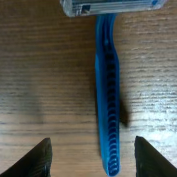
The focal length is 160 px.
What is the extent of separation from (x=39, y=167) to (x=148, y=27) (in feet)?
0.283

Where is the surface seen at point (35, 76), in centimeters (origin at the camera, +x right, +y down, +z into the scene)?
(-3.1, -0.7, 9.4)

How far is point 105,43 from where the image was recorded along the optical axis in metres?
0.080

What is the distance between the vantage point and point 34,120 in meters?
0.108

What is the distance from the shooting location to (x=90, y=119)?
0.106 metres

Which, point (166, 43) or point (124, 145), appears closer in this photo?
point (166, 43)

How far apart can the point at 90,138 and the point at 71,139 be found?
0.043 ft

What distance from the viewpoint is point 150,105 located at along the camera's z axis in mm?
98

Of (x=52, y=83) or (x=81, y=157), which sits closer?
(x=52, y=83)

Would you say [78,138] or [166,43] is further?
[78,138]

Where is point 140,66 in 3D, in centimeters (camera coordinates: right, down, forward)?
(2.9, -1.2, 8.8)

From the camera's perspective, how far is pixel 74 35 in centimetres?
8.3

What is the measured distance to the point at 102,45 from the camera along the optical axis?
3.16 inches

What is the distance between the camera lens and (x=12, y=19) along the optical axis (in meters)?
0.081

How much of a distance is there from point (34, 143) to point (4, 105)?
0.035m

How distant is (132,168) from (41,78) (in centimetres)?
9.7

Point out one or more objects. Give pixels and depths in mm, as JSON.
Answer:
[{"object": "blue razor", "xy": [108, 98], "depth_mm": 92}]

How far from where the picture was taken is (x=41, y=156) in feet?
0.252
